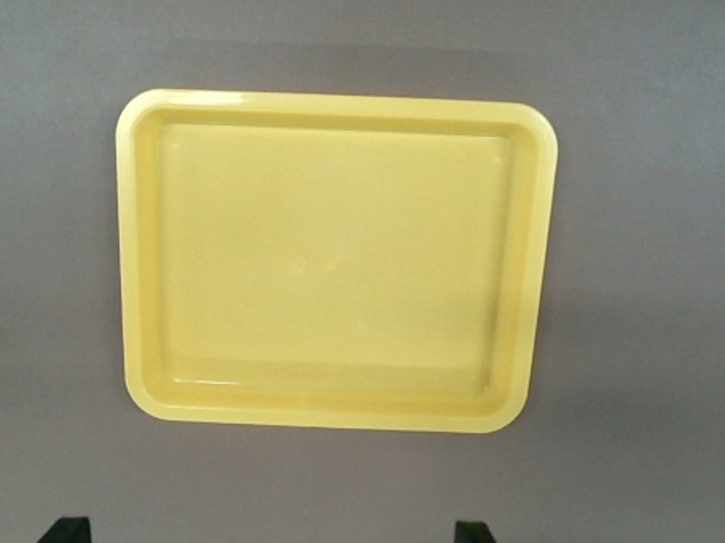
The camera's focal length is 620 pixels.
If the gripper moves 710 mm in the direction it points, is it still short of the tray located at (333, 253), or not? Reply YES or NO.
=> NO
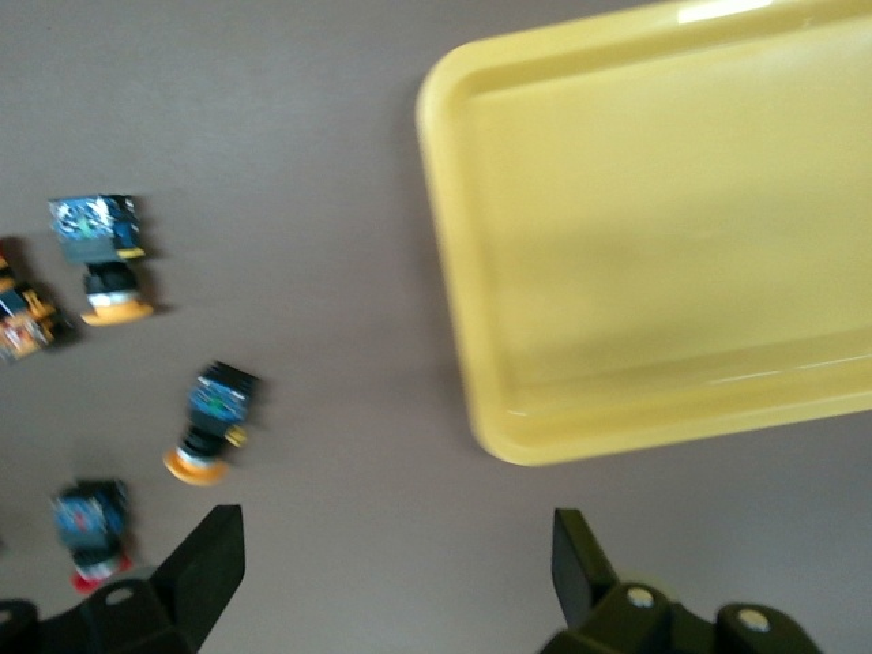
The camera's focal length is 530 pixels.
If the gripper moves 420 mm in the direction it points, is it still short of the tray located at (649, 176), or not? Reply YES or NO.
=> NO
